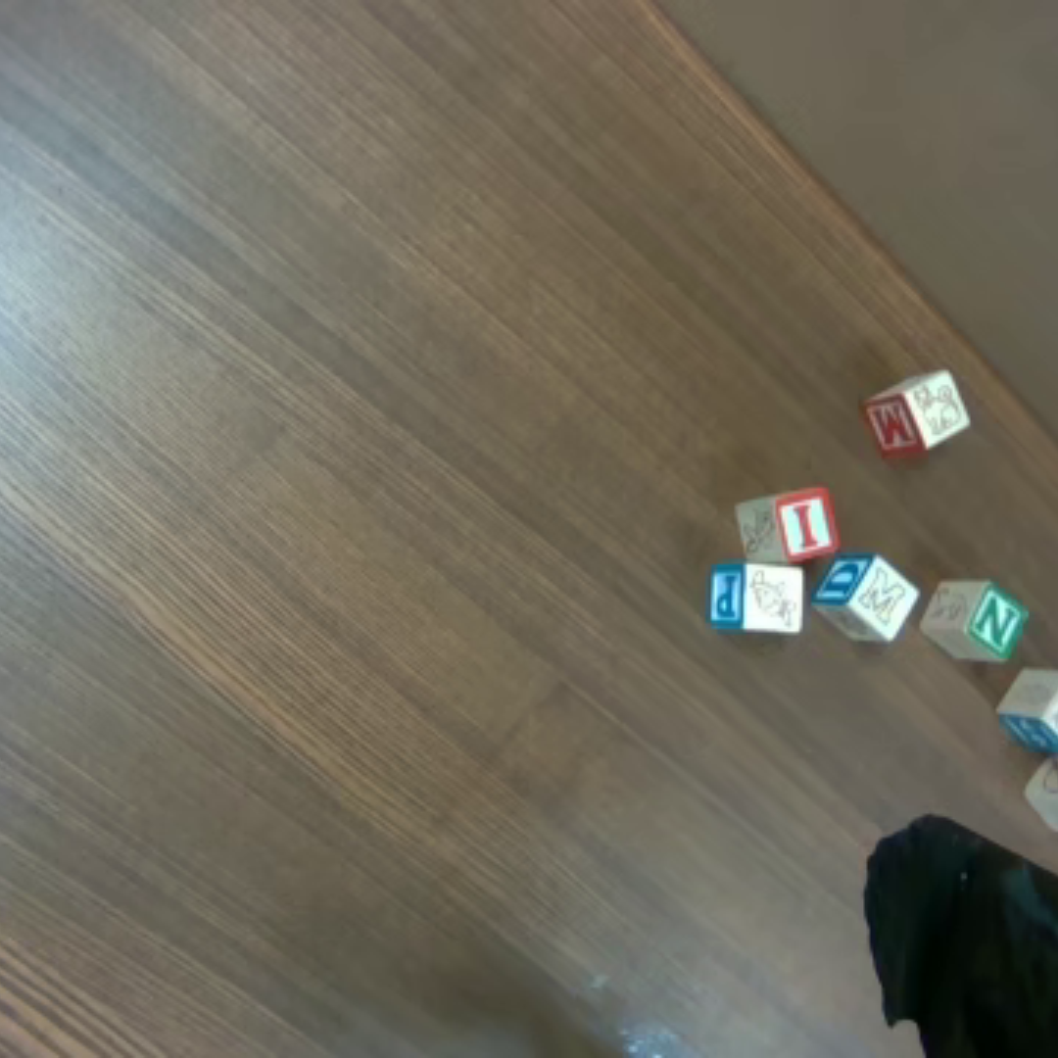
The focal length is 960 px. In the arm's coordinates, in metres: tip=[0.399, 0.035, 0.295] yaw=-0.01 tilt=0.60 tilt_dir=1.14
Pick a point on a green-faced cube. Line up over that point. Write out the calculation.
Green-faced cube: at (974, 621)
Where the gripper would land: (232, 673)
Gap right in the picture ≈ 0.350 m
Gap up in the picture ≈ 0.025 m
Picture right, in the arm's axes = (cos(yaw), sin(yaw)) = (cos(-0.01), sin(-0.01)) = (1.000, -0.010)
Picture up, in the arm's axes = (-sin(yaw), cos(yaw)) = (0.010, 1.000)
Move = gap right * picture right + gap up * picture up = 0.350 * (1.000, -0.010) + 0.025 * (0.010, 1.000) = (0.350, 0.022) m
Target = tip + move = (0.399, 0.035) + (0.350, 0.022) = (0.749, 0.057) m
Length of the move = sqrt(0.350^2 + 0.022^2) = 0.351 m
Lined up to begin with (within 0.02 m)? 0.351 >= 0.02, so no
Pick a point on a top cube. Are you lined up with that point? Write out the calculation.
Top cube: at (915, 412)
Where the gripper would land: (232, 673)
Gap right in the picture ≈ 0.317 m
Gap up in the picture ≈ 0.125 m
Picture right, in the arm's axes = (cos(yaw), sin(yaw)) = (cos(-0.01), sin(-0.01)) = (1.000, -0.010)
Picture up, in the arm's axes = (-sin(yaw), cos(yaw)) = (0.010, 1.000)
Move = gap right * picture right + gap up * picture up = 0.317 * (1.000, -0.010) + 0.125 * (0.010, 1.000) = (0.318, 0.122) m
Target = tip + move = (0.399, 0.035) + (0.318, 0.122) = (0.717, 0.157) m
Length of the move = sqrt(0.318^2 + 0.122^2) = 0.341 m
Lined up (within 0.02 m)? 0.341 >= 0.02, so no
